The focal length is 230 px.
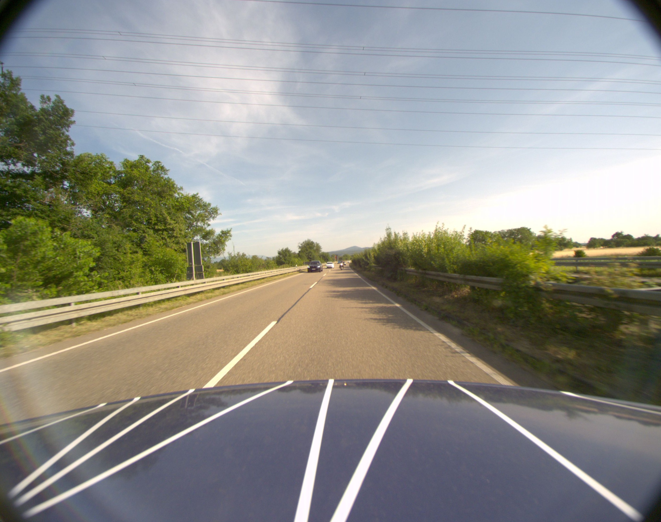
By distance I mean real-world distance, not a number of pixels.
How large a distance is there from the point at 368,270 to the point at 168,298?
856 inches

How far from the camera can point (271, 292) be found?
13523 millimetres

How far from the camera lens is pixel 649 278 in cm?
1108

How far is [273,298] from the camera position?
11.0 metres

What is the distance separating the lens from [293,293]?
1268 centimetres

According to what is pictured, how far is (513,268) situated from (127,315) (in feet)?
35.7

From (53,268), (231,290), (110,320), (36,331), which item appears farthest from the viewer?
(231,290)

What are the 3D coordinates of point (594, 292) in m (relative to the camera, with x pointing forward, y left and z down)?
(3.94, -4.46, 0.49)

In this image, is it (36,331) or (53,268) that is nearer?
(36,331)

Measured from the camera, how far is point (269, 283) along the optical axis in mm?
19473

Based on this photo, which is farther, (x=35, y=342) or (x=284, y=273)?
(x=284, y=273)

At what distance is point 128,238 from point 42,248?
736 inches

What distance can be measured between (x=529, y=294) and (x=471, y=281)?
205 cm

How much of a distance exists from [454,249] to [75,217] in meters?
23.6

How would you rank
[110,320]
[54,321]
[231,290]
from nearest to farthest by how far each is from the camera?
[54,321], [110,320], [231,290]

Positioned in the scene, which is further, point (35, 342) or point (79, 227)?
point (79, 227)

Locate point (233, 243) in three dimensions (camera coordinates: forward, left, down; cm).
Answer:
(2826, 1192, -247)

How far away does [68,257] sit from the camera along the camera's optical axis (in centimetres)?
816

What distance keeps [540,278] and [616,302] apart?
1.46 meters

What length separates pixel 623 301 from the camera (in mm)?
3171

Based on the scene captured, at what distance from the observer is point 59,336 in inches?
220

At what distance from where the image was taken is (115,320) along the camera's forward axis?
7.03 metres

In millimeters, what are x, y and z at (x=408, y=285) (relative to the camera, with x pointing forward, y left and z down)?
(12153, -4020, 1151)
